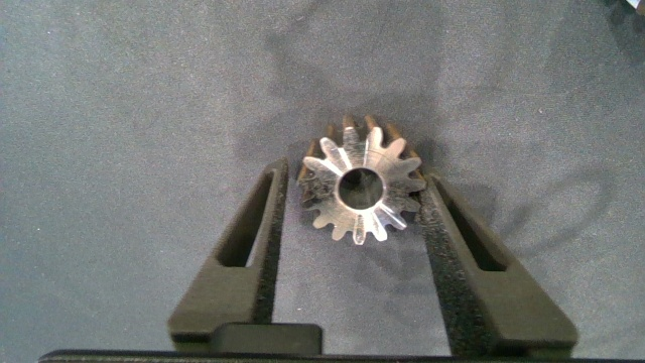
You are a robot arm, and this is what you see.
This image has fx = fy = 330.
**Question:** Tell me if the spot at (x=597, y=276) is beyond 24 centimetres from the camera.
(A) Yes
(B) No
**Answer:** (B) No

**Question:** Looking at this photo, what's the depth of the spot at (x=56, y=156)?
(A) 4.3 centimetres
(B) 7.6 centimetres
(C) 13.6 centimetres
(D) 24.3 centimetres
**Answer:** (C) 13.6 centimetres

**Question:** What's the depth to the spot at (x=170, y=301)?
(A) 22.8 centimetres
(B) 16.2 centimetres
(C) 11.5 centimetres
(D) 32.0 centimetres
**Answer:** (B) 16.2 centimetres

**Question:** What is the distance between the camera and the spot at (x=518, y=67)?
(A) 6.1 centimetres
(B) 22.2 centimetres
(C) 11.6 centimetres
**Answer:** (C) 11.6 centimetres

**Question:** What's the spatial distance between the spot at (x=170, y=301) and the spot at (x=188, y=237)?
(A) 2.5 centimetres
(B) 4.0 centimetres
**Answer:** (B) 4.0 centimetres

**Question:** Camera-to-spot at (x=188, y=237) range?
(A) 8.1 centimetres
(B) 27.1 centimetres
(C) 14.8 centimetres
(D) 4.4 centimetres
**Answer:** (C) 14.8 centimetres

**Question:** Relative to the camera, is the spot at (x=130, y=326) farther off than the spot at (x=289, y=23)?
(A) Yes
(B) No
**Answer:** (A) Yes

